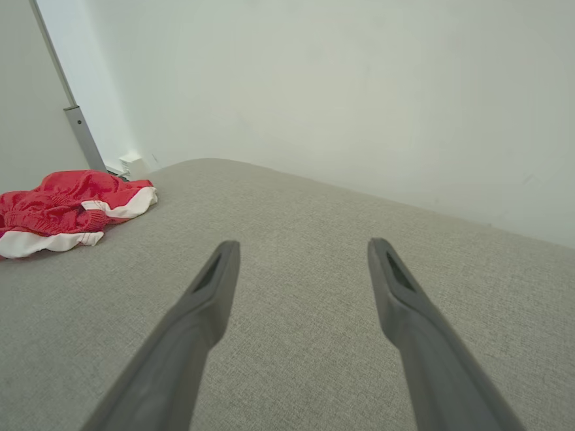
I'm trying to figure out if point (134,132) or point (249,279) is closer to the camera. Which?
Options: point (134,132) | point (249,279)
point (249,279)
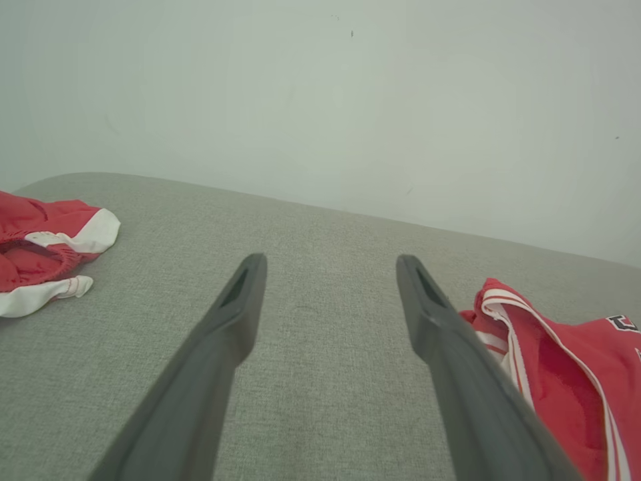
I'm trying to figure out if point (400,447) or point (99,248) is closer to the camera. Which?
Options: point (99,248) | point (400,447)
point (400,447)
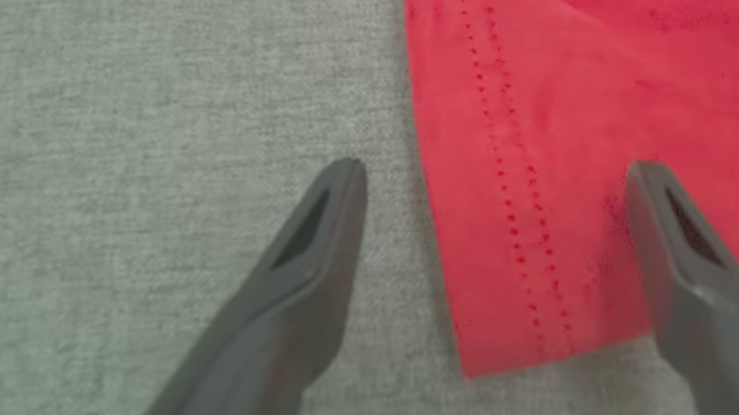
I'm trying to figure out if point (241,308) or point (244,208) is closer to the camera. Which?
Options: point (244,208) | point (241,308)
point (241,308)
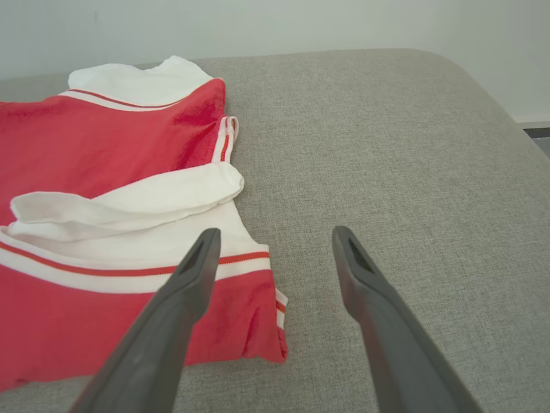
I'm trying to figure out if point (473,70) or point (306,275) is closer to the camera. Which?
Options: point (306,275) | point (473,70)
point (306,275)
